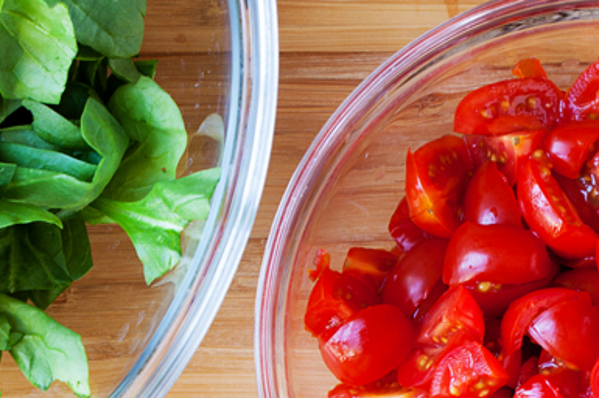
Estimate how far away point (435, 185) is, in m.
0.637
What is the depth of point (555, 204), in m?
0.624
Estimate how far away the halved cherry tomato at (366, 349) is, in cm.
63.0
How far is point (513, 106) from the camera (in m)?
0.640
